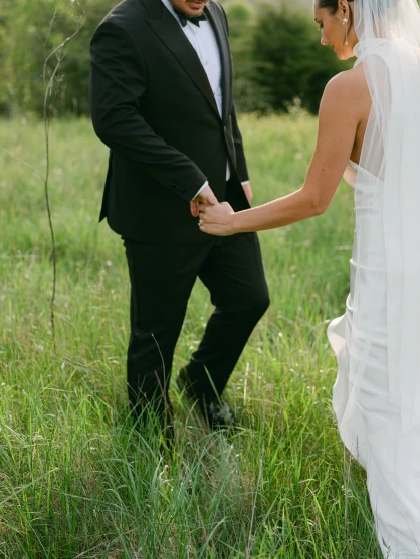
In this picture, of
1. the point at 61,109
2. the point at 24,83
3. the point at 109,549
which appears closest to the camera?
the point at 109,549

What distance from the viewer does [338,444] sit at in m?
3.26

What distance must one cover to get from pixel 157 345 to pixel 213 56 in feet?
4.76

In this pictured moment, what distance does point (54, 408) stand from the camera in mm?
3418

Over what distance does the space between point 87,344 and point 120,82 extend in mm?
1651

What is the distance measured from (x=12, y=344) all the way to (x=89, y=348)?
0.45 m

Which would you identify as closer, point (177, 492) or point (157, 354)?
point (177, 492)

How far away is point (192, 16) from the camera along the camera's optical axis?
3322 millimetres

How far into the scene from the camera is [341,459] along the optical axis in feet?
10.4

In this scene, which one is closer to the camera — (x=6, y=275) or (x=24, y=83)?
(x=6, y=275)

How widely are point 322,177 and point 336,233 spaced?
373 centimetres

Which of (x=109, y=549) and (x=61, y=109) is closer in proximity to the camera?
(x=109, y=549)

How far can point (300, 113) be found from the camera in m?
16.9

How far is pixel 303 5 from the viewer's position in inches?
1393

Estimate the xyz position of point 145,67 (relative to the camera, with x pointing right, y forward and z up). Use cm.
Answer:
(-29, 322, 96)

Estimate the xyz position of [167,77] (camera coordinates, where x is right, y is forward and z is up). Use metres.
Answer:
(-0.20, 3.25, 0.92)

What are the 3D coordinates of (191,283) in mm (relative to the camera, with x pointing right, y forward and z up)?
(-91, 3537, -19)

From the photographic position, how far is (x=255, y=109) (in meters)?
31.6

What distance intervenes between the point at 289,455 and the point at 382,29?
182 cm

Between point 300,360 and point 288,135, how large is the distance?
7.87 m

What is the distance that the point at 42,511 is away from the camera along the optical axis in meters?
2.62

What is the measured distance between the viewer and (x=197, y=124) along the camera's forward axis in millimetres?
3392

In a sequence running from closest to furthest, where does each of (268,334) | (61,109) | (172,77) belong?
1. (172,77)
2. (268,334)
3. (61,109)
